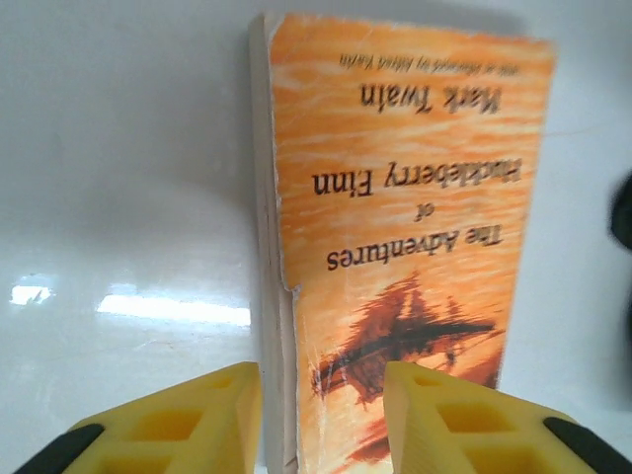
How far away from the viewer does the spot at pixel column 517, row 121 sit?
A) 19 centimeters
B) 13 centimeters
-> B
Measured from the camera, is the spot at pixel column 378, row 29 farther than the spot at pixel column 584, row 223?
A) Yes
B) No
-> B
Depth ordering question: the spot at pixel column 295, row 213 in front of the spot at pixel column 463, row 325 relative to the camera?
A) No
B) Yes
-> B
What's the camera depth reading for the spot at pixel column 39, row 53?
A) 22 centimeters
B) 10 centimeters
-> B
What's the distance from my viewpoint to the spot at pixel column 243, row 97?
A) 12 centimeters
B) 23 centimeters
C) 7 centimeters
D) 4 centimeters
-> A
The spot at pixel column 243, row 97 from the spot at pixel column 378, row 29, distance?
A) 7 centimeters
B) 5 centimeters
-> B
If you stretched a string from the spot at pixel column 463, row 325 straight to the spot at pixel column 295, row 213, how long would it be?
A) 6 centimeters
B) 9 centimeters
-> B
